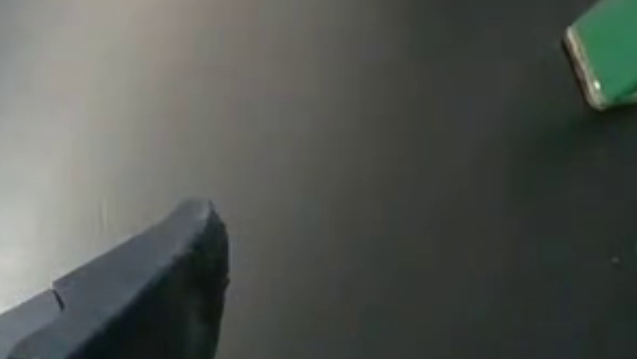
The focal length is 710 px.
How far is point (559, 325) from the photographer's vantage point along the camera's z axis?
0.282 meters

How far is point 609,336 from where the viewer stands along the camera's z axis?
0.935 feet

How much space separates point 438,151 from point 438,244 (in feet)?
0.128

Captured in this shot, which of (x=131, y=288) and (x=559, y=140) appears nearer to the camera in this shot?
(x=131, y=288)

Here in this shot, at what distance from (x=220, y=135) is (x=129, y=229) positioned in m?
0.048

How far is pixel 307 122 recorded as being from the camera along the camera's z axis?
28.0 cm

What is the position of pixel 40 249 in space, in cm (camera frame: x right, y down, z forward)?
(-9.3, 2.3, 24.6)

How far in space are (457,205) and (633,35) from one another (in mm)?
101

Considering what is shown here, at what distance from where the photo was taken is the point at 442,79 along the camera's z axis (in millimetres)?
300

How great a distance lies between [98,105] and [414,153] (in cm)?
12.3

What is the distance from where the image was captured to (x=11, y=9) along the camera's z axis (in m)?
0.265

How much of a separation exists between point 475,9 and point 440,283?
12.7 centimetres

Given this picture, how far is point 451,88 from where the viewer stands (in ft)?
0.986

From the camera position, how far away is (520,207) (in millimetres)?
292

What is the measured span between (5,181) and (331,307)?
12.1 centimetres

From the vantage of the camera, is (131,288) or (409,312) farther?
(409,312)

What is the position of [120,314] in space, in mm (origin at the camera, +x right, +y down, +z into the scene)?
(-19, 13, 72)

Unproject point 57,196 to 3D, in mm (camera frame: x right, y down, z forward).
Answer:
(-89, 5, 251)

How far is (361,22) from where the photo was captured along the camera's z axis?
11.76 inches

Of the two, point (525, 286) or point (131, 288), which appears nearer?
point (131, 288)

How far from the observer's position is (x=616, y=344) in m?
0.285
